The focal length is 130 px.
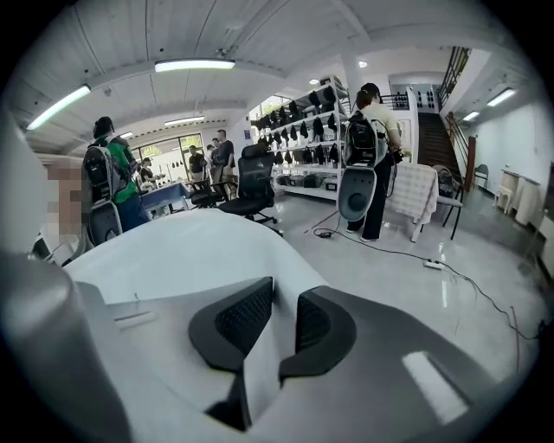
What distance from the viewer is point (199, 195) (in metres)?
2.05

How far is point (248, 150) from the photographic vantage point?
158.9 centimetres

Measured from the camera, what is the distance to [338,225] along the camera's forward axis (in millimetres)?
1555

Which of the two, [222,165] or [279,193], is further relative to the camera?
[279,193]

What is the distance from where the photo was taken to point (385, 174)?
0.85 metres

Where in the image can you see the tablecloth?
[190,252]

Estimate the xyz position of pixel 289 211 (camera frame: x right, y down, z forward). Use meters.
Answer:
(0.204, -0.102, 2.123)

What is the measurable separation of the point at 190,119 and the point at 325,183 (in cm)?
421.1

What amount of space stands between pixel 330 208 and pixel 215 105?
13.789 ft

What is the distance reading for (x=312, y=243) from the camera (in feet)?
4.34

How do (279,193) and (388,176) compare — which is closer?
(388,176)

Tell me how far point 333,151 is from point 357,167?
912 millimetres

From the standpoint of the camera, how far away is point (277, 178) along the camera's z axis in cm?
315.6

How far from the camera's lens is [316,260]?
43.47 inches

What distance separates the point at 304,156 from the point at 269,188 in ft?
3.42

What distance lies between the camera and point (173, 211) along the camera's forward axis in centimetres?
292.7

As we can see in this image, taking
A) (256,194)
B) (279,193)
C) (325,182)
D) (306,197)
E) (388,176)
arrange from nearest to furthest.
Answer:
(388,176), (256,194), (325,182), (306,197), (279,193)

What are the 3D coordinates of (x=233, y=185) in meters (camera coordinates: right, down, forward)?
(-0.852, -0.628, 2.440)
